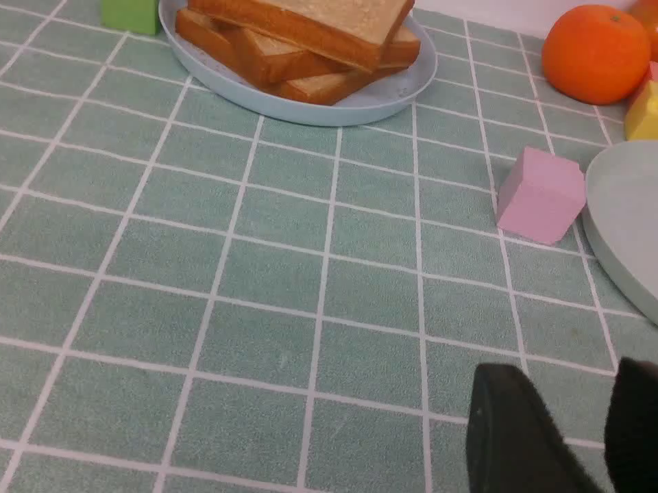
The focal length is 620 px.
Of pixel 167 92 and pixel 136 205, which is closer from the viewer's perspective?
pixel 136 205

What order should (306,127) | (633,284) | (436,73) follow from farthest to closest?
(436,73) → (306,127) → (633,284)

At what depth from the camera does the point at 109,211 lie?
0.30 m

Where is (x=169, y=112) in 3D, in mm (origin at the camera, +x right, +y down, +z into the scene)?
(-96, -81, 376)

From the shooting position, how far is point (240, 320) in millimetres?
274

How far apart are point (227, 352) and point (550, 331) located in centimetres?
16.5

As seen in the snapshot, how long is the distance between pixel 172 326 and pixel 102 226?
6.8 cm

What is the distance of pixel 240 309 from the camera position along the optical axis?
0.914 feet

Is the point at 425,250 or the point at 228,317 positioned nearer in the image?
the point at 228,317

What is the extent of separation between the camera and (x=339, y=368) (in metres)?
0.27

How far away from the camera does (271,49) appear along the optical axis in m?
0.37

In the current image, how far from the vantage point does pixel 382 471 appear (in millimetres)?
237

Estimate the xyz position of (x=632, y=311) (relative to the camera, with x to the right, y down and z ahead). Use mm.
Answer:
(164, 35, 336)

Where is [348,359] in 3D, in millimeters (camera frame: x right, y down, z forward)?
(9, 50, 273)

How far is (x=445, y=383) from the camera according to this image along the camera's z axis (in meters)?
0.28

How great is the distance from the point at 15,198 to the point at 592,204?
1.082ft

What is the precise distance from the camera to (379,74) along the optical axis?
0.42 metres

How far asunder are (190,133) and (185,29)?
0.09 metres

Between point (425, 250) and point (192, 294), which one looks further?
point (425, 250)

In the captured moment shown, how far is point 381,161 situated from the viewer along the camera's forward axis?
389 millimetres

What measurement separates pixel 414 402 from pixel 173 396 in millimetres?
100

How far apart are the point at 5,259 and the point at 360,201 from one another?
18.3cm

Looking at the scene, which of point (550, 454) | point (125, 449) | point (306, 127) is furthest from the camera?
point (306, 127)
